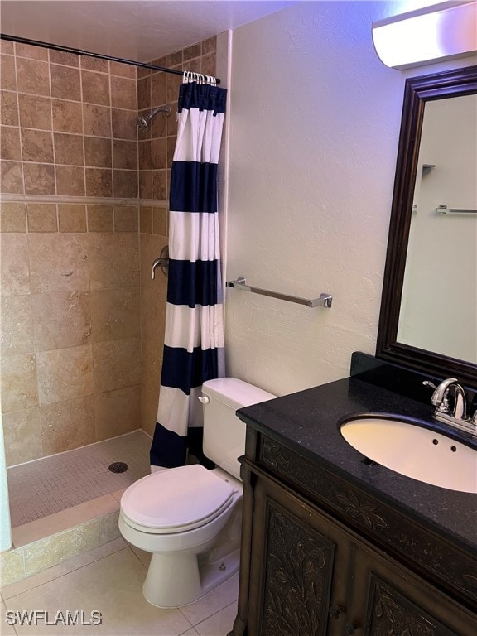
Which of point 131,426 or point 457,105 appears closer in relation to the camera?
point 457,105

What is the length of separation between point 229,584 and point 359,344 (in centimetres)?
118

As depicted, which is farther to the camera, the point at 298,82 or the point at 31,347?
the point at 31,347

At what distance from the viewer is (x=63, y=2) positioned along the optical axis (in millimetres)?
1694

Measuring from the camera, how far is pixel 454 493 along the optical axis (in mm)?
1020

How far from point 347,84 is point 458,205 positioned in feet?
1.84

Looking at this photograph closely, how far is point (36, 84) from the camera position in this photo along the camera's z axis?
2277 mm

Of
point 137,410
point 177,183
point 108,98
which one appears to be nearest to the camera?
point 177,183

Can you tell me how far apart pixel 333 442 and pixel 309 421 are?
0.12 metres

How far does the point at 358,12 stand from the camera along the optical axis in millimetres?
1470

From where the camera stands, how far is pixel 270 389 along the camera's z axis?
6.60ft

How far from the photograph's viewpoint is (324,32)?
1584 millimetres

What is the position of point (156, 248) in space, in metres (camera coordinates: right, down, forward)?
(-0.46, -0.39, 2.62)

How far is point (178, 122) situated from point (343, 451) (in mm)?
1503

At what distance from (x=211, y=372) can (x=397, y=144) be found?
126 cm

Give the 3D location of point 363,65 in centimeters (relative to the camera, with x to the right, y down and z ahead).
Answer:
(40, -80, 149)

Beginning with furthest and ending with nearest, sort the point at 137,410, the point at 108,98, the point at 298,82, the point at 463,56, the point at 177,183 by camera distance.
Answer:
the point at 137,410 > the point at 108,98 > the point at 177,183 > the point at 298,82 > the point at 463,56

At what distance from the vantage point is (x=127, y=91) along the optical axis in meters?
2.56

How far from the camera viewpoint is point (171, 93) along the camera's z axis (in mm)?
2330

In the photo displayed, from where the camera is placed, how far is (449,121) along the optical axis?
1.31 metres

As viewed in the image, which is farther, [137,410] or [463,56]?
[137,410]

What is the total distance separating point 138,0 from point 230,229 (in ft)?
3.00

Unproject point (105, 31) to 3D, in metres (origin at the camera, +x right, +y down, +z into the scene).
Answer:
(-0.56, -1.21, 1.97)
